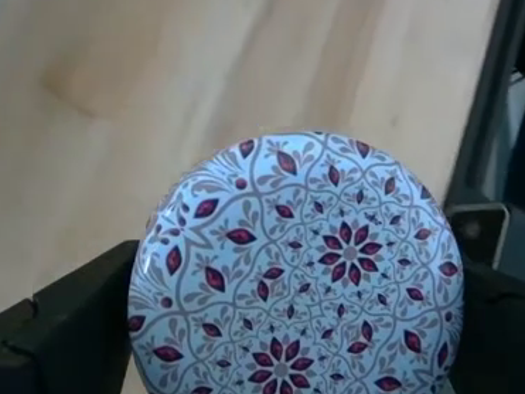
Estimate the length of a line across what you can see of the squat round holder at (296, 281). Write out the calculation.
True size ≈ 6.2 cm
Opposite edges: (130, 282), (463, 282)
Size in the image = 463 - 130 = 333 px
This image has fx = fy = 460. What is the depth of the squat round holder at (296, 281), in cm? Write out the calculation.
Depth = focal length × true size / size in the image = 460 × 6.2 / 333 = 8.6 cm
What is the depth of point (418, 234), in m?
0.08
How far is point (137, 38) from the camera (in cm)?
24.8
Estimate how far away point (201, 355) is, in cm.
7.9
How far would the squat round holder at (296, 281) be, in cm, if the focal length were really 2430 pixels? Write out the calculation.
Depth = focal length × true size / size in the image = 2430 × 6.2 / 333 = 45.2 cm
